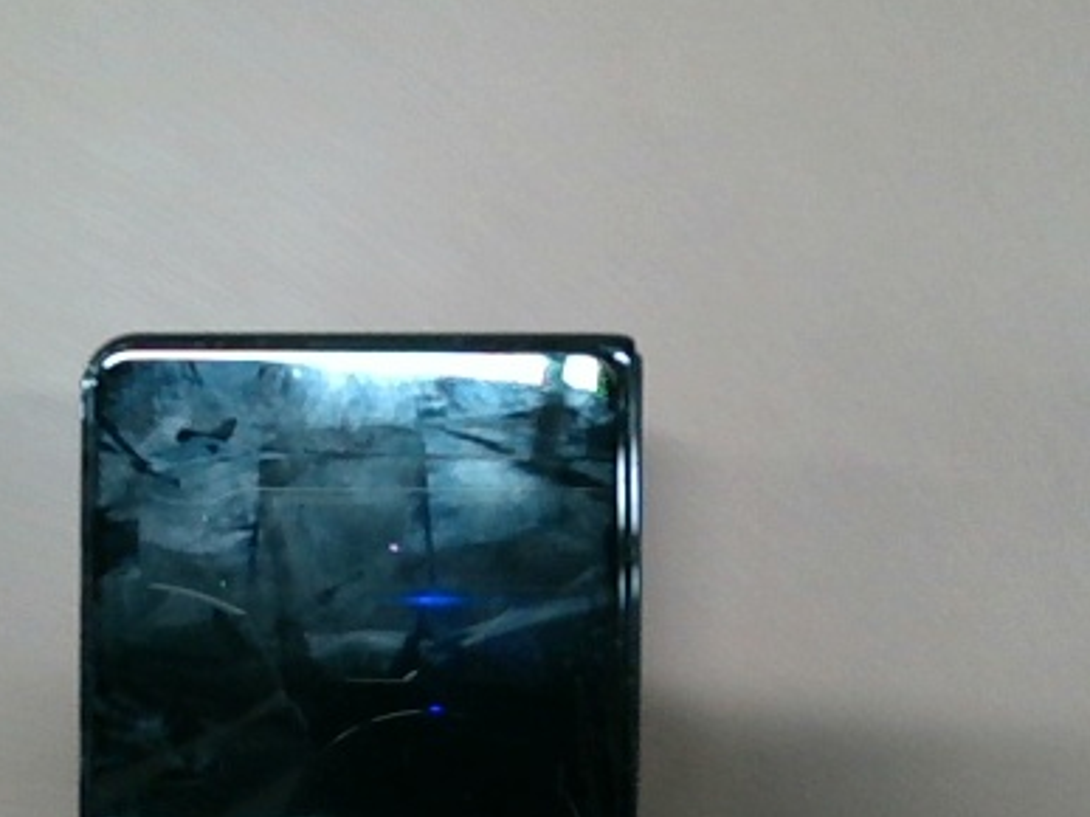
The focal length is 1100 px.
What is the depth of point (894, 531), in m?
0.181
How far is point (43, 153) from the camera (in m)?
0.182
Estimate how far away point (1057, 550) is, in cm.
18.1
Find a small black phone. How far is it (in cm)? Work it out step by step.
Pixel: (356, 626)
Edges: (83, 770), (635, 770)
Apparent size = 635 - 83 = 552 px
Physical size ~ 7.1 cm
Depth = focal length * physical size / apparent size = 1100 * 7.1 / 552 = 14.1 cm
